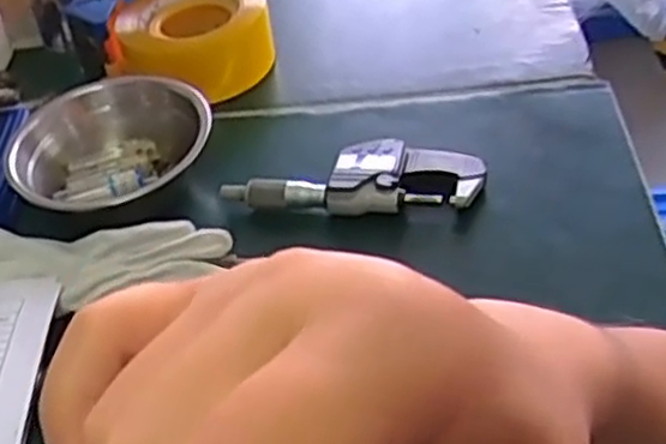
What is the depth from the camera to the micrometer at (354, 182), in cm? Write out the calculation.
Edges: (221, 187), (487, 170)
Physical size parallel to the image plane ≈ 16.8 cm
Size in pixels = sqrt((487 - 221)^2 + (187 - 170)^2) = 267 px
Focal length ≈ 860 px
Depth = focal length * physical size / size in pixels = 860 * 16.8 / 267 = 54.1 cm
